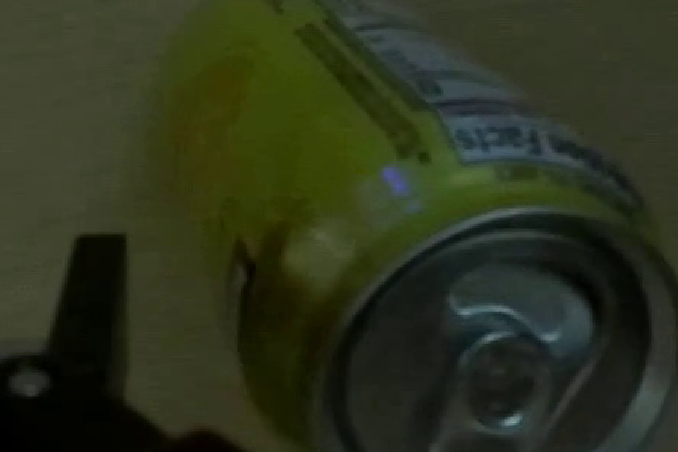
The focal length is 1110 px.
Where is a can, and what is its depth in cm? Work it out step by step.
Position in the image: (308, 163)
Edge pixels: (255, 407), (533, 106)
Size in the image = sqrt((533 - 255)^2 + (407 - 106)^2) = 410 px
Actual size: about 5.9 cm
Depth = focal length * actual size / size in the image = 1110 * 5.9 / 410 = 16.0 cm
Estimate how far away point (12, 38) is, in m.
0.249
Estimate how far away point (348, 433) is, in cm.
15.3
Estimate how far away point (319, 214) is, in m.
0.155
